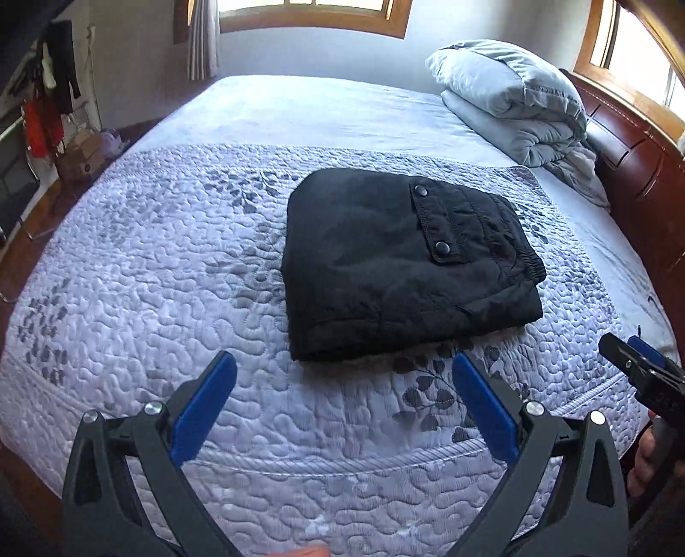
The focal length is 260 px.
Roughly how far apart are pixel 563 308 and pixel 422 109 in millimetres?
1042

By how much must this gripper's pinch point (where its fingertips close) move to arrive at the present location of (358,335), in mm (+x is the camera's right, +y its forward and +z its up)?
(12, 95, -11)

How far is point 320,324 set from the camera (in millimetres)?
224

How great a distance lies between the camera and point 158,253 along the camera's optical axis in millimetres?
320

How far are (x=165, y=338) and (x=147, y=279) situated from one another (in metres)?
0.104

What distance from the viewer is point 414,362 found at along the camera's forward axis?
0.924 ft

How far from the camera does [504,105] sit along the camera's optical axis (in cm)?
69.4

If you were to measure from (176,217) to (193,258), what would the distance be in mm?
120

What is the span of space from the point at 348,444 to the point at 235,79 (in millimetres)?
1568

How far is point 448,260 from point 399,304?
0.337 feet

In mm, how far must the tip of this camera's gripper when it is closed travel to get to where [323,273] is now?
121

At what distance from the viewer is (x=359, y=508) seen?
18.2 centimetres

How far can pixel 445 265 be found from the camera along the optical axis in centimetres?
29.5

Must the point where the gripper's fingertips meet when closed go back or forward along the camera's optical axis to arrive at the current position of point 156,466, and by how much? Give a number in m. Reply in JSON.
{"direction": "back", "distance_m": 0.089}

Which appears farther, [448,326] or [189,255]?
[189,255]

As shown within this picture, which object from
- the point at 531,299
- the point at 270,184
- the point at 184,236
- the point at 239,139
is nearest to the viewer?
the point at 531,299

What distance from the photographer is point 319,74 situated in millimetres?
1505

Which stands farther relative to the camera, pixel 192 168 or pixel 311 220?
pixel 192 168

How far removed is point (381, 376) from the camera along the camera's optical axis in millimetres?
268

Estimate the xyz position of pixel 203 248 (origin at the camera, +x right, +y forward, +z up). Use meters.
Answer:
(-0.205, 0.338, 0.049)

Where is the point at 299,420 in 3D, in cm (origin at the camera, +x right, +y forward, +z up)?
(-4.4, 22.8, -13.4)

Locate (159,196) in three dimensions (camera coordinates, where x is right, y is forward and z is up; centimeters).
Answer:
(-36.8, 40.6, 17.0)

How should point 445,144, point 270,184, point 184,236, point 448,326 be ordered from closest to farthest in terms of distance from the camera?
point 448,326, point 184,236, point 270,184, point 445,144

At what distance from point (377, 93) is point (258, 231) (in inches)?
43.62

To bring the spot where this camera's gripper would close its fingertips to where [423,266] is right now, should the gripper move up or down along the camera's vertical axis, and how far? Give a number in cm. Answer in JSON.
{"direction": "up", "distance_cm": 5.2}

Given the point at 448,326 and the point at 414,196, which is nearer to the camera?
the point at 448,326

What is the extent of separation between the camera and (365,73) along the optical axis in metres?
1.508
